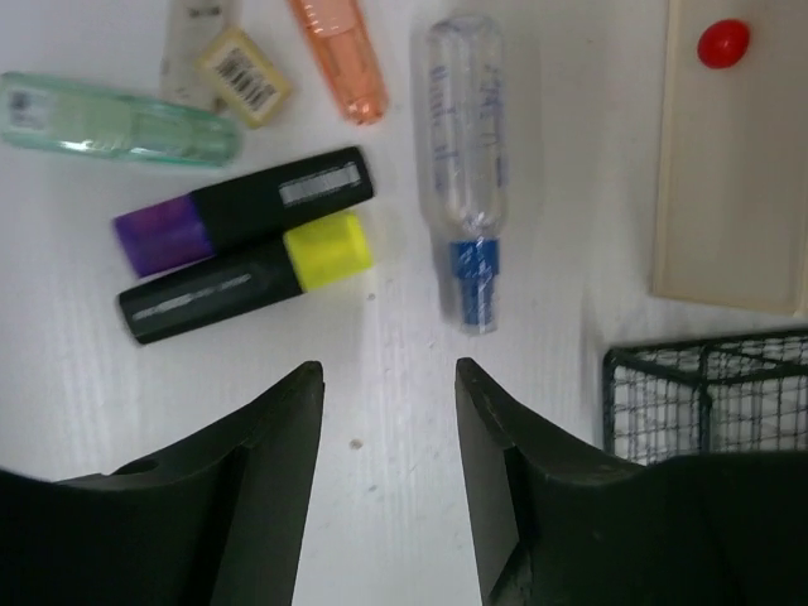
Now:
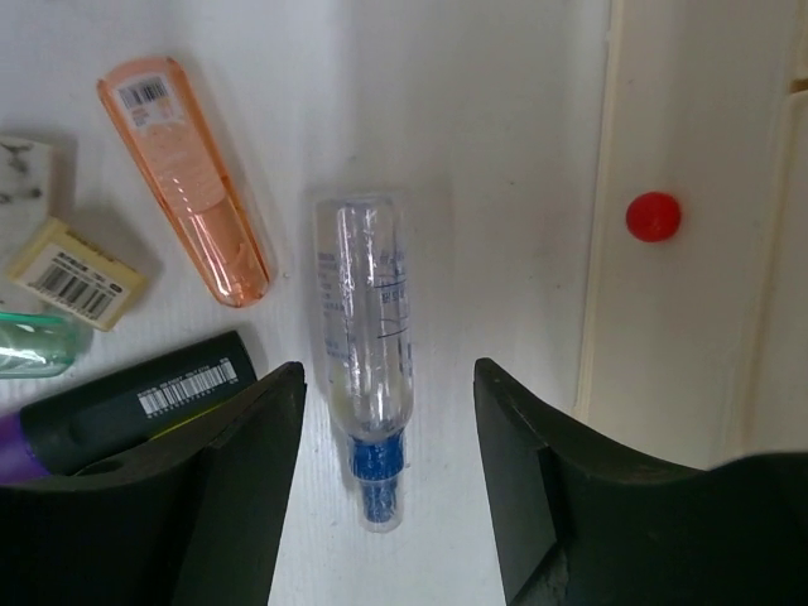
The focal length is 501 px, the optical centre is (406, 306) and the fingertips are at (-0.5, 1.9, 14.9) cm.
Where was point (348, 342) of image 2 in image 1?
[452, 148]
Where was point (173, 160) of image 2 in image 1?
out of view
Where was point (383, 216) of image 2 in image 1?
[487, 37]
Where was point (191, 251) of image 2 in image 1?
[325, 71]
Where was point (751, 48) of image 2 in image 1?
out of view
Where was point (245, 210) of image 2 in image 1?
[370, 42]
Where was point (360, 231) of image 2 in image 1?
[464, 53]
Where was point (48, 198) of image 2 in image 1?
[224, 16]
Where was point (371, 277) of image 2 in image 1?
[472, 93]
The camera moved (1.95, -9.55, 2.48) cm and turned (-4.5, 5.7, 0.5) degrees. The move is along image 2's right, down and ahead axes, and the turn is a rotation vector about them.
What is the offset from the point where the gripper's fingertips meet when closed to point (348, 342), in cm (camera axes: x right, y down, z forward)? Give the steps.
In image 1: (452, 148)
Lens distortion: small
Without the rotation = (452, 148) rotated by (4.5, -5.7, -0.5) degrees = (401, 104)
Shift in y = 104 − 342 = -238 px
Pixels from centre = 104 − 306 = -202 px
Depth = (focal length × move down − pixels from centre × move ahead) / shift = (501 × (-9.55) − (-202) × 2.48) / (-238) = (-4784.55 − (-500.96)) / (-238) = -4283.59 / (-238) = 18.0 cm
Right of the camera = (x − centre x) × depth / focal length = (348 − 406) × 18.0 / 501 = -2.1 cm
Down from the camera = (y − centre y) × depth / focal length = (342 − 306) × 18.0 / 501 = 1.3 cm
From the fingertips = (right, down, depth) − fingertips = (-2.1, 1.3, 18.0) − (-0.5, 1.9, 14.9) = (-1.6, -0.6, 3.1) cm
Between the fingers? no
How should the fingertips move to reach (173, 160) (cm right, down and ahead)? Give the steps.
In image 1: out of view, so can't triangulate
Depth ≈ 15.9 cm
Right of the camera = (x − centre x) × depth / focal length = (173 − 406) × 15.9 / 501 = -7.4 cm
Down from the camera = (y − centre y) × depth / focal length = (160 − 306) × 15.9 / 501 = -4.6 cm
From the fingertips = (right, down, depth) − fingertips = (-7.4, -4.6, 15.9) − (-0.5, 1.9, 14.9) = (-6.9, -6.5, 1.0) cm
Between the fingers? no
